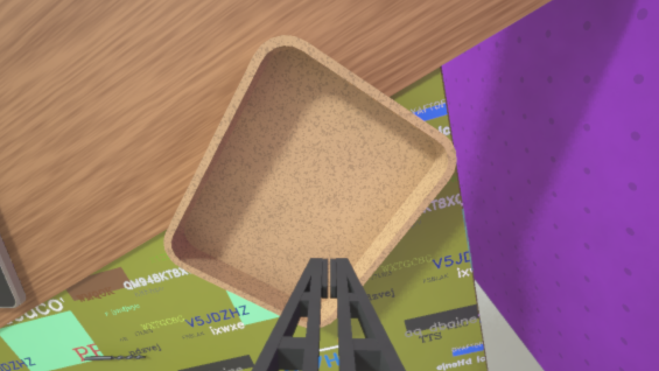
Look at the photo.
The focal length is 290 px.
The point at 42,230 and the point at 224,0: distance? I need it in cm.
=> 22.2cm.
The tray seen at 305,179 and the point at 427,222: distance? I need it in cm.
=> 10.0cm.
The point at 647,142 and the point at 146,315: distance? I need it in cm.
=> 41.2cm.
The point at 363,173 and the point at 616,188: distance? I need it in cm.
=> 21.5cm.
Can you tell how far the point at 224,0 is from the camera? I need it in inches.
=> 6.6in.
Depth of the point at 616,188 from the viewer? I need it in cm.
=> 24.4cm.
